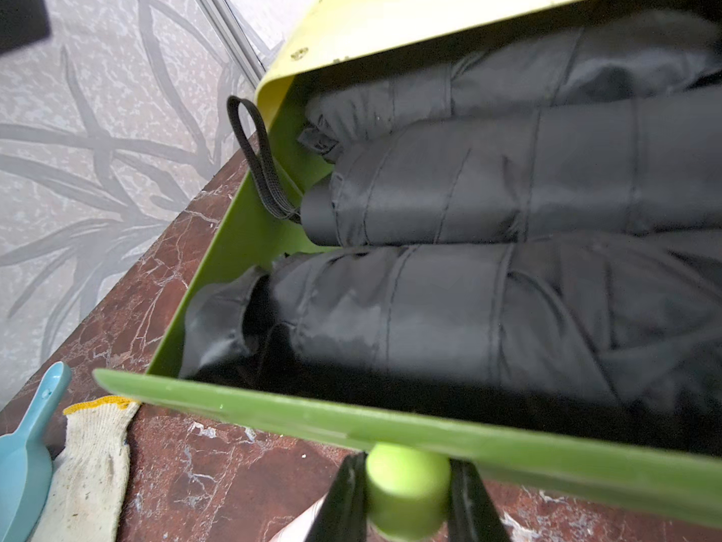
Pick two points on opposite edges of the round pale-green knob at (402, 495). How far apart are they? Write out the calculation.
True size ≈ 1.8 cm
Edge pixels: (367, 492), (447, 499)
Size in the image = √((447 - 367)² + (499 - 492)²) = 80 px
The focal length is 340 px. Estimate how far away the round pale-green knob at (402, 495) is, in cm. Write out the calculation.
Depth = focal length · true size / size in the image = 340 · 1.8 / 80 = 7.7 cm
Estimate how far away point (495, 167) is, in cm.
10.7
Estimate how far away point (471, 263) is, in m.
0.090
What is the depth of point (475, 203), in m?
0.105
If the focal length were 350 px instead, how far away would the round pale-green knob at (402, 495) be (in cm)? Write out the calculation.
Depth = focal length · true size / size in the image = 350 · 1.8 / 80 = 7.9 cm
